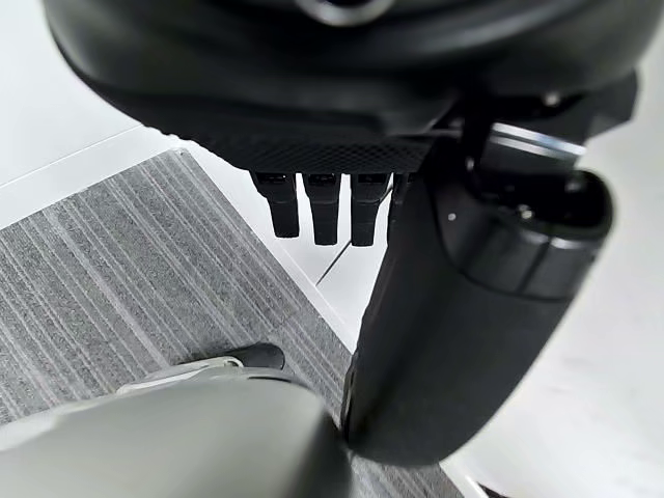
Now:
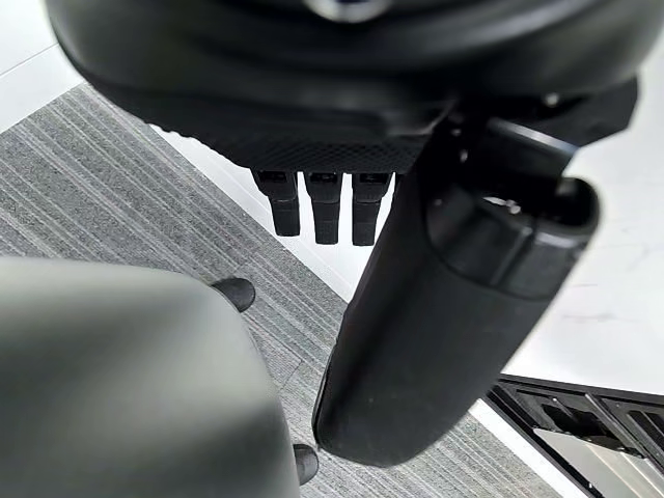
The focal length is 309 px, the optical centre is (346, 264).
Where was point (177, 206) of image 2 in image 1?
[229, 265]
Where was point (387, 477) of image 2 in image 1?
out of view
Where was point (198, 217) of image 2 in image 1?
[246, 276]
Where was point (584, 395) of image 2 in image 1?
out of view
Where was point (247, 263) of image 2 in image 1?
[282, 326]
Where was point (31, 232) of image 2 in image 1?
[98, 274]
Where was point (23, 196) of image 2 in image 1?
[99, 240]
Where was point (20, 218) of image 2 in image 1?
[92, 259]
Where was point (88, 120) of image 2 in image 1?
[169, 181]
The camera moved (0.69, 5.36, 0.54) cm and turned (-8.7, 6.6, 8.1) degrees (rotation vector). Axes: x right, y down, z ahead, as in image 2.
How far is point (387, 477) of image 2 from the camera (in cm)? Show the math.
Same point in image 1: out of view, so can't triangulate
Depth by eye ≈ 60.7 cm
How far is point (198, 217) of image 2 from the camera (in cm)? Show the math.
Same point in image 1: (246, 276)
Lens distortion: small
Corrected for the turn = (246, 276) rotated by (8.7, -6.6, -8.1) degrees = (204, 246)
Parallax in y = 246 - 217 = 29 px
Pixels from centre = 246 - 264 = -18 px
Depth = (focal length × move down - pixels from centre × move ahead) / parallax = (309 × 5.36 - (-18) × 0.54) / 29 = (1656.24 - (-9.72)) / 29 = 1665.96 / 29 = 57.4 cm
